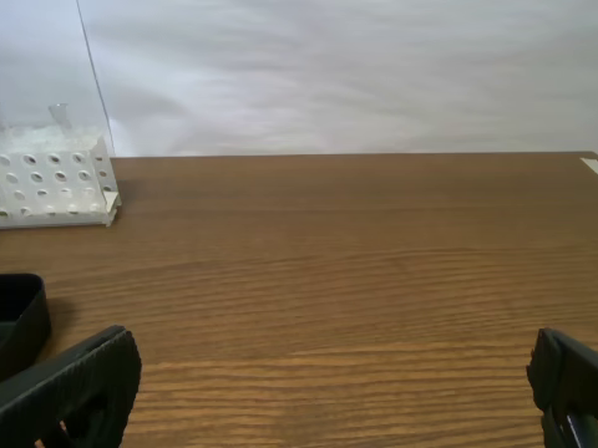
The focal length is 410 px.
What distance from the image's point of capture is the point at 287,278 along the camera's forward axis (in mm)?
387

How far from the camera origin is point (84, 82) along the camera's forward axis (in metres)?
0.559

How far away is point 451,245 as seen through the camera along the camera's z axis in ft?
1.410

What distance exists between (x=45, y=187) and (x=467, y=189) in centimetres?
49.6

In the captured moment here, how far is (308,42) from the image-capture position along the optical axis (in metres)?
0.544

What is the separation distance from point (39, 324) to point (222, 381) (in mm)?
140

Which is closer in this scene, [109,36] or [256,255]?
[256,255]

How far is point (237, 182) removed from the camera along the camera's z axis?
55.2 cm

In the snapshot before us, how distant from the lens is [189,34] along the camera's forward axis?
53.2 cm

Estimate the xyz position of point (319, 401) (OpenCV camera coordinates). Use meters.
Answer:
(0.014, 0.122, 0.277)

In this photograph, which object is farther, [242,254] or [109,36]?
[109,36]

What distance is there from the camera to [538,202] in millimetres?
509

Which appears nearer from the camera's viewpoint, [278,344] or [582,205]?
[278,344]

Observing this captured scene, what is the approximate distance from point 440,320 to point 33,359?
310 millimetres

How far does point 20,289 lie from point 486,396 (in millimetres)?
354

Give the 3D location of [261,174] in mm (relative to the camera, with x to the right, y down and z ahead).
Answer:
(-51, -68, 571)

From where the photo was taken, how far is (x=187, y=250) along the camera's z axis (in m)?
0.424
